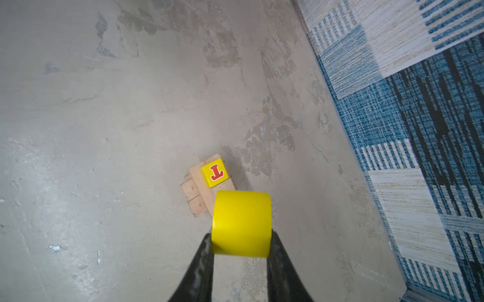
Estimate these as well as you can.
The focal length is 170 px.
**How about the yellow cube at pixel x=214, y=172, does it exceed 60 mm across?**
no

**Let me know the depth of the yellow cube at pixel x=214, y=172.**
23 cm

